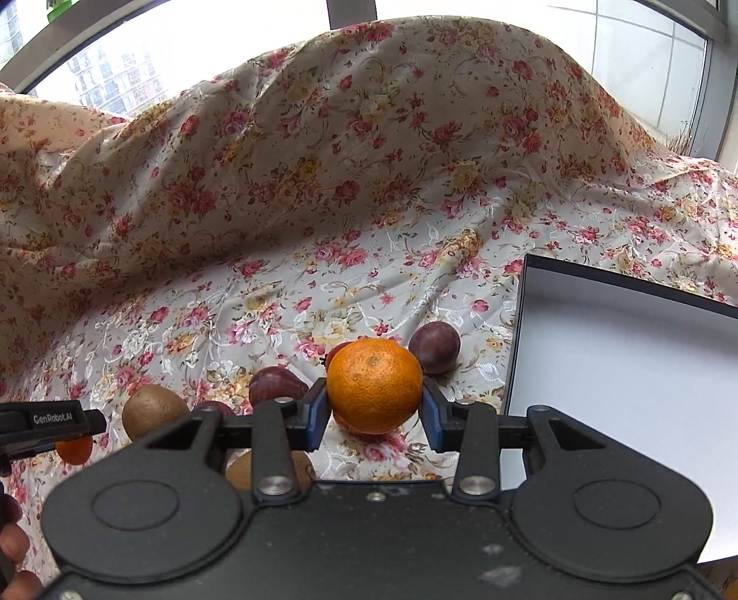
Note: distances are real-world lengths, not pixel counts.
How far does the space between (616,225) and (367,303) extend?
0.999 ft

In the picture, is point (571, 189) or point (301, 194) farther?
point (571, 189)

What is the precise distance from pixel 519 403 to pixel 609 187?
0.322 metres

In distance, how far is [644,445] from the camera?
16.9 centimetres

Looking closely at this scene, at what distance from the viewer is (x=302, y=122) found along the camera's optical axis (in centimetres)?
29.1

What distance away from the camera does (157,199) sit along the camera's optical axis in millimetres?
290

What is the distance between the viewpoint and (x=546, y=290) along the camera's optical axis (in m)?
0.256

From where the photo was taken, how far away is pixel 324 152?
12.16 inches

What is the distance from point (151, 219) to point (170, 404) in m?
0.210

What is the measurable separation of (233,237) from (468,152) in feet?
0.892

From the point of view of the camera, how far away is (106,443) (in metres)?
0.209

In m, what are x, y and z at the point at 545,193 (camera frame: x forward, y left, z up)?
(0.357, -0.196, 0.128)

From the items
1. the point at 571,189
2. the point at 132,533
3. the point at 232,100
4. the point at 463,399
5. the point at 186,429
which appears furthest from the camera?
the point at 571,189

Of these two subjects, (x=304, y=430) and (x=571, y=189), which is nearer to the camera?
(x=304, y=430)

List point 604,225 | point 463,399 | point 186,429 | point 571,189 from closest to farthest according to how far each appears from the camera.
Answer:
point 186,429, point 463,399, point 604,225, point 571,189

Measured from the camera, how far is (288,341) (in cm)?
27.0

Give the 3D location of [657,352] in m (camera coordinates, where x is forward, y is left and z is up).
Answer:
(0.211, -0.229, -0.041)

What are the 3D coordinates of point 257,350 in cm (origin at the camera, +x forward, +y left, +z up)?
(26.2, 9.7, -3.9)

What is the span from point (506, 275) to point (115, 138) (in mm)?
442

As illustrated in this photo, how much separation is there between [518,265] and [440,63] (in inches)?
8.59

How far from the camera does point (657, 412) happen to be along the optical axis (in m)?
0.181

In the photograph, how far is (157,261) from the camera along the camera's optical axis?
348mm

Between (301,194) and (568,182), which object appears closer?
(301,194)
